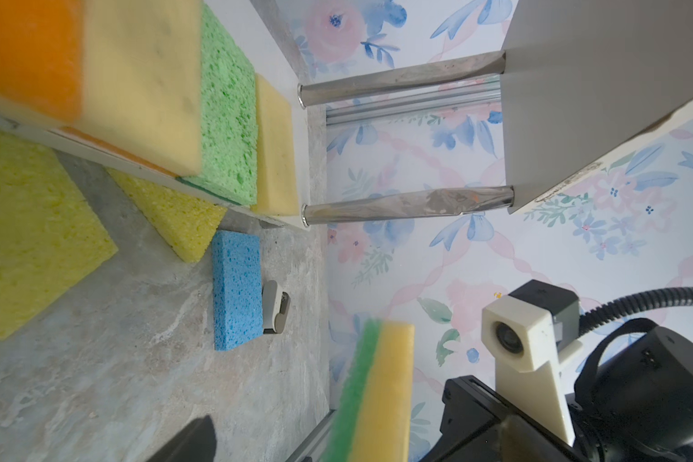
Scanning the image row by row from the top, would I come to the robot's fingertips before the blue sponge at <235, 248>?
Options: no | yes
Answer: no
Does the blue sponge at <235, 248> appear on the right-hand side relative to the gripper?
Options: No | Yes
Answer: No
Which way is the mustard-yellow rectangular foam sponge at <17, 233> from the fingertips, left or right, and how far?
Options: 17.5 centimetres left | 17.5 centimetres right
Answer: 17.5 centimetres left
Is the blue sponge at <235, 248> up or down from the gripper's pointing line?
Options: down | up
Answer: down
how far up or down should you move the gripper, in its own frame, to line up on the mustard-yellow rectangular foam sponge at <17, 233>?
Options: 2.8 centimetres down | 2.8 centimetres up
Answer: 2.8 centimetres up
